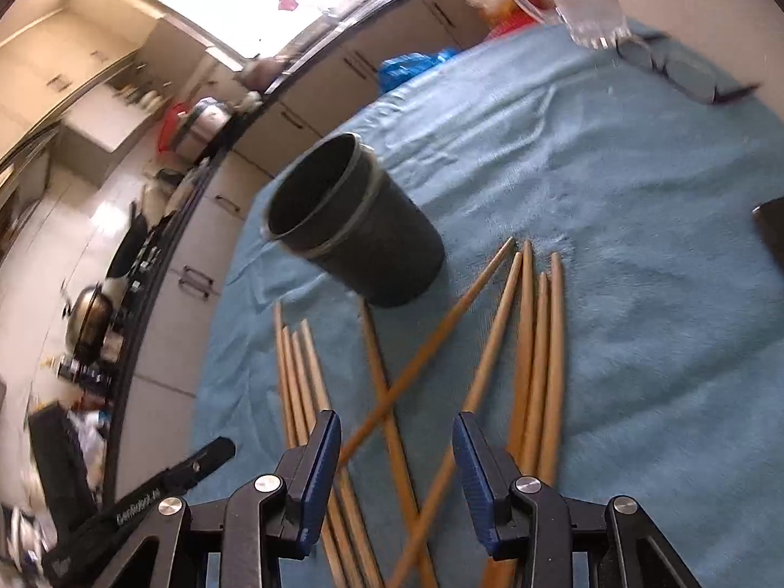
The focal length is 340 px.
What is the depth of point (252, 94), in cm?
123.4
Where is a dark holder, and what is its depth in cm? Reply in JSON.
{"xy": [338, 210], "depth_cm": 15.7}
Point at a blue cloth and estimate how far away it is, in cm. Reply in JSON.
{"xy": [678, 281], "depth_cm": 12.2}
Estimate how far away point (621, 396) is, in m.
0.126
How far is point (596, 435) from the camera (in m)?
0.127
